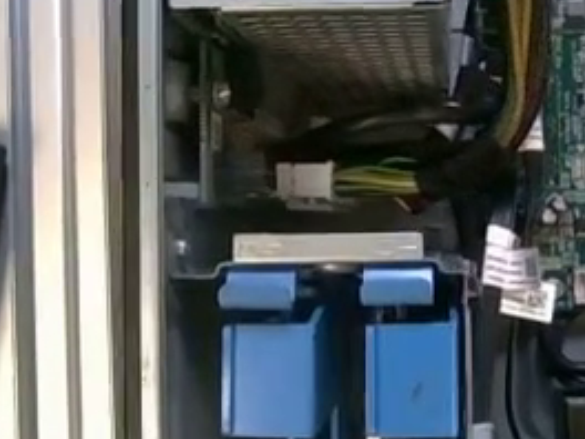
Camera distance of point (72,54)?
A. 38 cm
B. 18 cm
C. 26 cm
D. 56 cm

A.

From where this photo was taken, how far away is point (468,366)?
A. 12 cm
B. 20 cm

B.

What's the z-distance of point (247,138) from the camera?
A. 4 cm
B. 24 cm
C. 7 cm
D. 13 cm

B.

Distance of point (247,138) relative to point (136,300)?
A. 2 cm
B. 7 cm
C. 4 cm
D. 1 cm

B.

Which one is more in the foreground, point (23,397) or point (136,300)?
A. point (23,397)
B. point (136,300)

B.

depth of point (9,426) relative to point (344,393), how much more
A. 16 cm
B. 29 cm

A.

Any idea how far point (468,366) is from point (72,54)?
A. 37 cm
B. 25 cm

B.

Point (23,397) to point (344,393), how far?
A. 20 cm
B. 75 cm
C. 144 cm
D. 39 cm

A.

